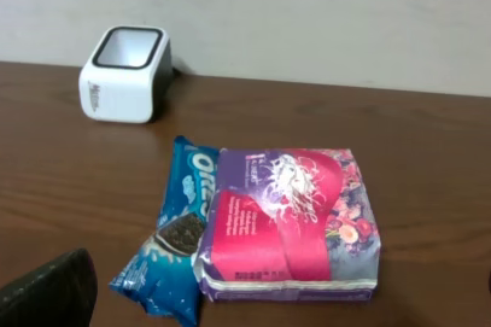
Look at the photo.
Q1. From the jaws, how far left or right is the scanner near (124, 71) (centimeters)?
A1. left: 19.0

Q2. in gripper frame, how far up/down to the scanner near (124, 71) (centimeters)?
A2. down: 4.5

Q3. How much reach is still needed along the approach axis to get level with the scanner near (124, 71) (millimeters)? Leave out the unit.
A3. 370

